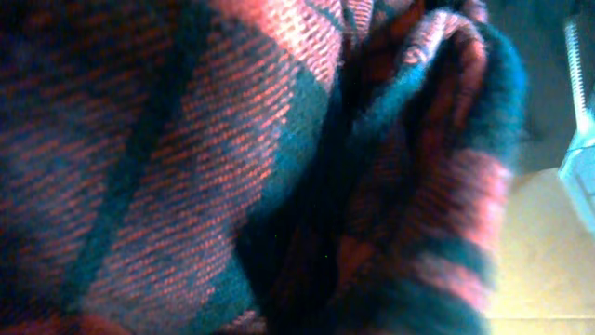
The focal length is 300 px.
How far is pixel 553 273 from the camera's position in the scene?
31.75 inches

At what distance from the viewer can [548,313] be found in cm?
76.9

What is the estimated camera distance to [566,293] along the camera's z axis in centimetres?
76.8

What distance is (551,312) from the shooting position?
2.511ft
